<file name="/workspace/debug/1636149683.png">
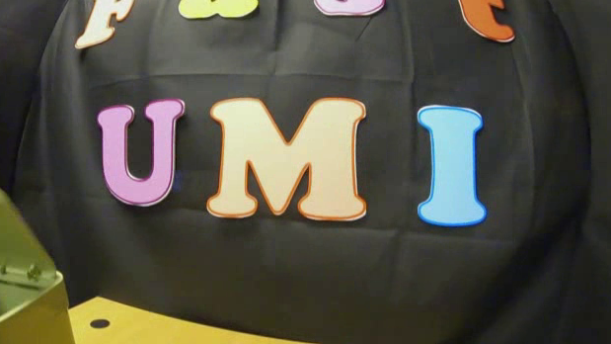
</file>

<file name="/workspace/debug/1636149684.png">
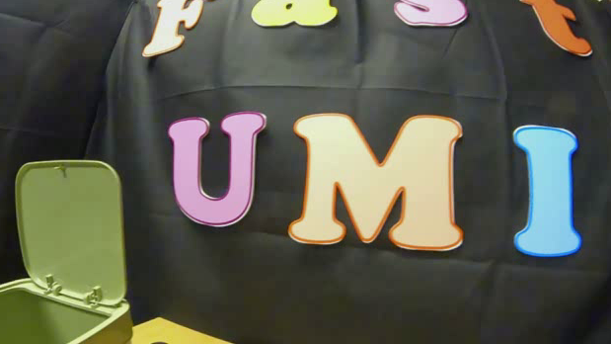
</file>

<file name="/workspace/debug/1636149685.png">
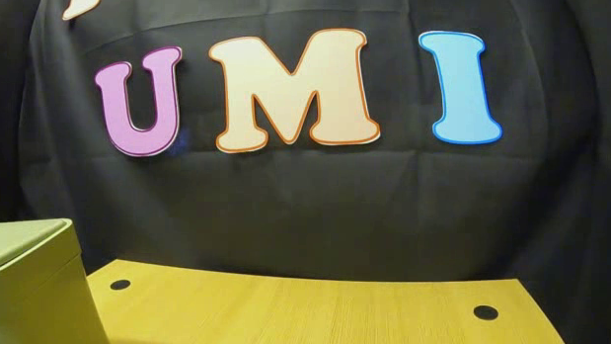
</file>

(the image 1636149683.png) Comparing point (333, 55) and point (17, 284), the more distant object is point (333, 55).
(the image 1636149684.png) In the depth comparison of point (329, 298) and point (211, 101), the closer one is point (329, 298).
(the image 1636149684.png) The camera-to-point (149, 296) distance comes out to 0.726 meters.
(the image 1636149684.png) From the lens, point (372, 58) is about 0.671 meters away.
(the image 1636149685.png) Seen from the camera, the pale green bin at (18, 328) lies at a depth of 0.176 meters.
